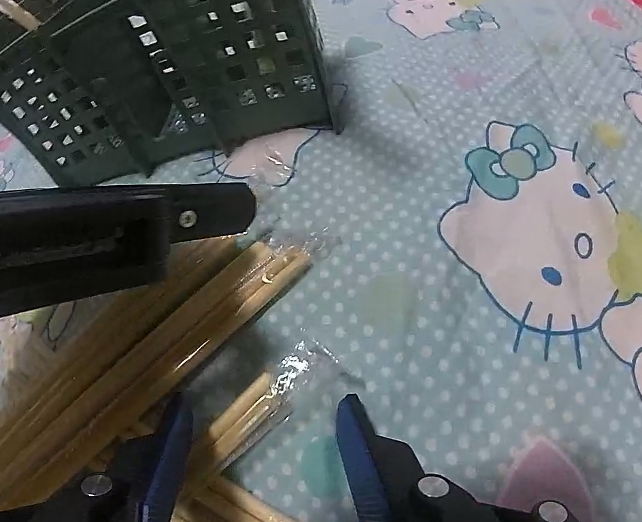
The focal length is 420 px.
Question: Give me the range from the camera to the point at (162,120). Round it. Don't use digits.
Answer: Twenty-one centimetres.

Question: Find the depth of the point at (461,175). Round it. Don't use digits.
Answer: Sixteen centimetres.

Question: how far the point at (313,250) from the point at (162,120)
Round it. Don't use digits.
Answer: Twelve centimetres.

